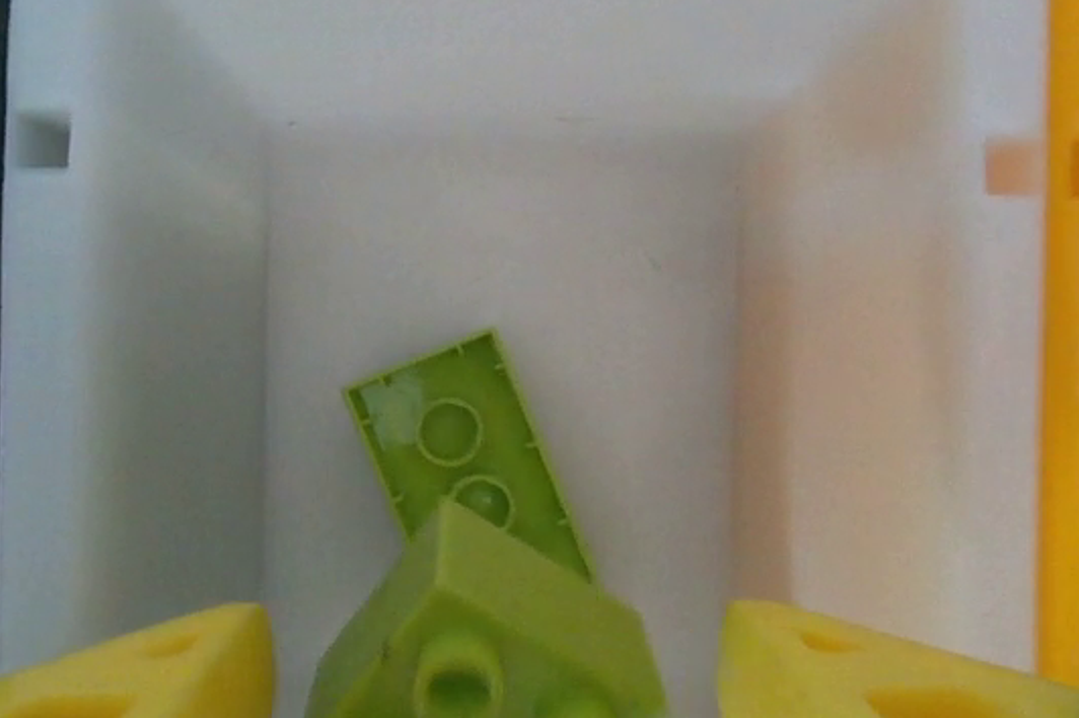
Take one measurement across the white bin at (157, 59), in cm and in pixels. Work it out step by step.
True size ≈ 12.0 cm
Edges: (3, 334), (1040, 353)
Apparent size = √((1040 - 3)² + (353 - 334)²) = 1037 px
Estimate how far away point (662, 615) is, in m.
0.167
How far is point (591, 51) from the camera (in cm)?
12.7
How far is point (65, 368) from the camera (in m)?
0.091
